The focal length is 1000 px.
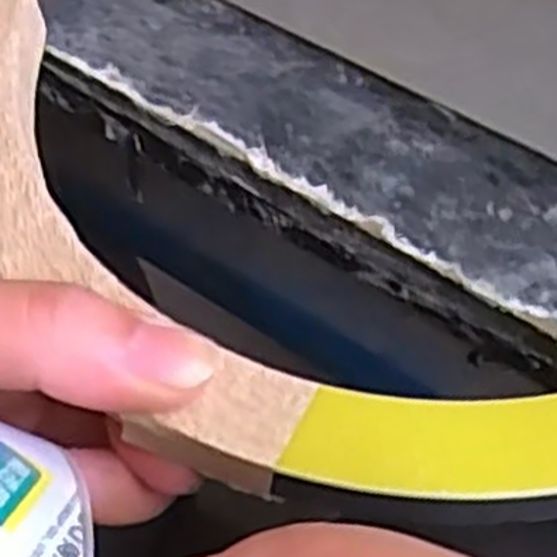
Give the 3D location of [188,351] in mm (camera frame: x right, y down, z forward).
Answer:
(-16, 13, 181)

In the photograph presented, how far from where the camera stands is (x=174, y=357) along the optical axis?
0.589ft

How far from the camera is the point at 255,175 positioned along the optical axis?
0.233 meters

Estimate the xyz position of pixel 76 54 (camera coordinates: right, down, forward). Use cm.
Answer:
(-5.1, -5.7, 25.7)

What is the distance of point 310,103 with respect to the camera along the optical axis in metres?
0.241

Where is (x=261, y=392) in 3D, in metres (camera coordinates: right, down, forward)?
(-0.003, 0.021, 0.183)

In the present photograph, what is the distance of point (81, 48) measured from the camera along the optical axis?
257 mm

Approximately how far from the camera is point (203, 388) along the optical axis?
0.179m

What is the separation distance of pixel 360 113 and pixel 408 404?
0.282 feet

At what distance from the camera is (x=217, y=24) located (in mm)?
258

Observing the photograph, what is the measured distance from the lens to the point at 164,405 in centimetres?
17.8

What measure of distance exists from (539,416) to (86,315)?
0.269 feet

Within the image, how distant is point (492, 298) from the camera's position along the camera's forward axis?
8.24 inches

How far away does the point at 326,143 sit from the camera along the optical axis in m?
0.235

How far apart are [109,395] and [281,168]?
0.078 metres
